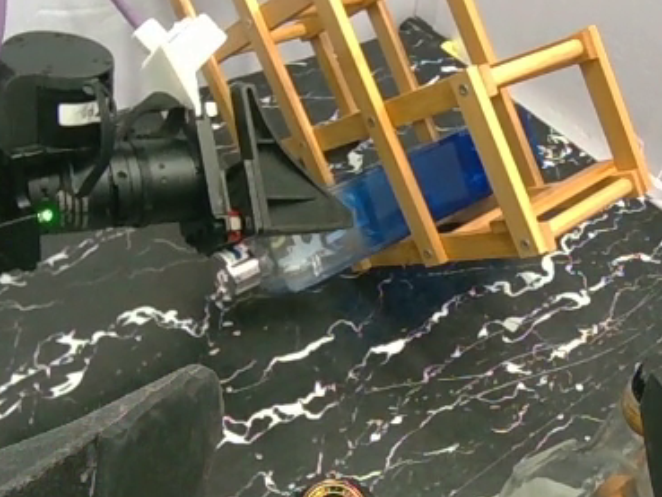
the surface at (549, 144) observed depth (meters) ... 0.845
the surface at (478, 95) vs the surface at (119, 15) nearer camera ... surface at (478, 95)
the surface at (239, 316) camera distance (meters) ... 0.634
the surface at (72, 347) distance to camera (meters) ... 0.605
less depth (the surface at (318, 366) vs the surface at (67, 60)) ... surface at (67, 60)
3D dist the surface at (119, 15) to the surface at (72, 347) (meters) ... 0.356
